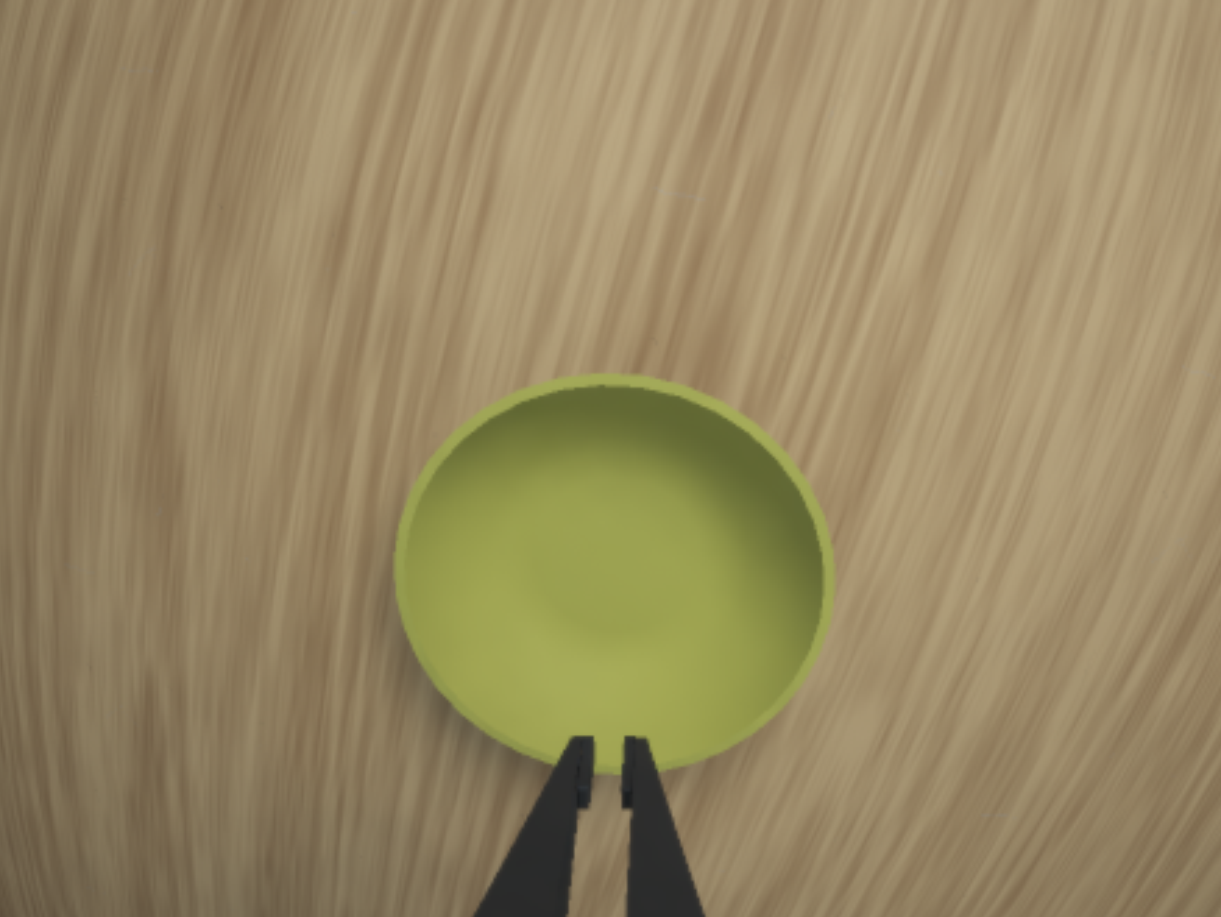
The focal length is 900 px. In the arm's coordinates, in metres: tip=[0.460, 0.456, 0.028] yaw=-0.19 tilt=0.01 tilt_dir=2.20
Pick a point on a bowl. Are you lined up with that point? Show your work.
Bowl: pixel (614, 569)
Where the gripper would land: (633, 521)
Gap right in the image ~ -0.006 m
Gap up in the image ~ -0.015 m
Image right, in the arm's axes = (cos(yaw), sin(yaw)) = (cos(-0.19), sin(-0.19)) = (0.982, -0.189)
Image up, in the arm's axes = (-sin(yaw), cos(yaw)) = (0.189, 0.982)
Move = gap right * image right + gap up * image up = -0.006 * (0.982, -0.189) + (-0.015) * (0.189, 0.982) = (-0.009, -0.014) m
Target = tip + move = (0.460, 0.456) + (-0.009, -0.014) = (0.451, 0.442) m
Distance to move = sqrt((-0.009)**2 + (-0.014)**2) = 0.017 m
Lined up (within 0.02 m)? 0.017 < 0.02, so yes
